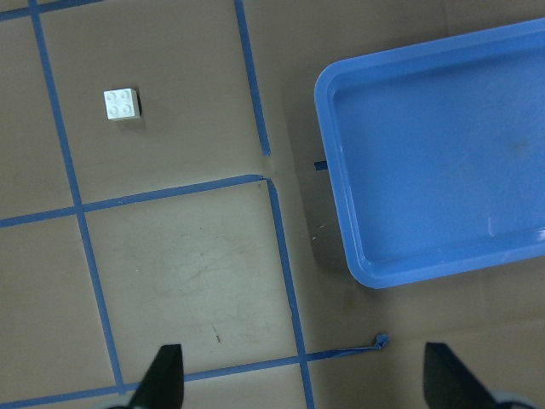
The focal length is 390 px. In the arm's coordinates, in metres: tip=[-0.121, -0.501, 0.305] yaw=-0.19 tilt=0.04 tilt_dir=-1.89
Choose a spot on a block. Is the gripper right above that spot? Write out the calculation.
Block: at (122, 101)
Spot straight below the gripper: (286, 217)
Error right in the picture ≈ -0.182 m
Error up in the picture ≈ 0.132 m
Picture right, in the arm's axes = (cos(yaw), sin(yaw)) = (cos(-0.19), sin(-0.19)) = (0.982, -0.189)
Picture up, in the arm's axes = (-sin(yaw), cos(yaw)) = (0.189, 0.982)
Move = error right * picture right + error up * picture up = -0.182 * (0.982, -0.189) + 0.132 * (0.189, 0.982) = (-0.154, 0.164) m
Target = tip + move = (-0.121, -0.501) + (-0.154, 0.164) = (-0.275, -0.337) m
Distance to move = sqrt((-0.154)^2 + 0.164^2) = 0.225 m
Lined up (within 0.02 m)? 0.225 >= 0.02, so no
